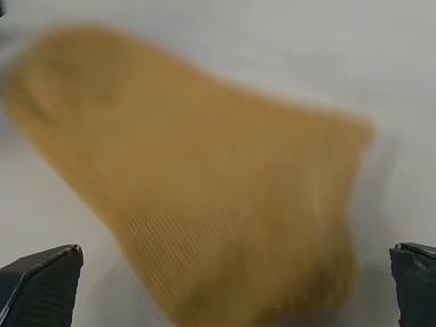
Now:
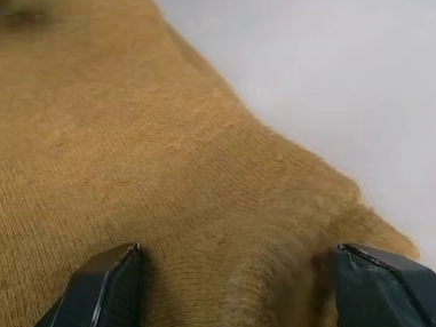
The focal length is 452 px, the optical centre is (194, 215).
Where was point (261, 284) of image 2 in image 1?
moved
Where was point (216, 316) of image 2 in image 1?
moved
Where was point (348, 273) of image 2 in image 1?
on the gripper
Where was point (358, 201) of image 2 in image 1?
moved
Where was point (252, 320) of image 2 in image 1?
moved
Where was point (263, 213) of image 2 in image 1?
moved
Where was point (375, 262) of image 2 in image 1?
on the gripper
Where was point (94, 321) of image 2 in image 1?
on the gripper
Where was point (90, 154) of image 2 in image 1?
moved
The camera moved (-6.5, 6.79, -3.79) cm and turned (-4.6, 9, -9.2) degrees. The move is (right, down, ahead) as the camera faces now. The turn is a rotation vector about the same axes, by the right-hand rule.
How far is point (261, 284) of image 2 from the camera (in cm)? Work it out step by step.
Same point in image 1: it moved, so can't triangulate
Depth by eye ≈ 8.6 cm
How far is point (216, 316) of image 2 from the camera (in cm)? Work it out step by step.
Same point in image 1: it moved, so can't triangulate
Depth by eye ≈ 8.3 cm
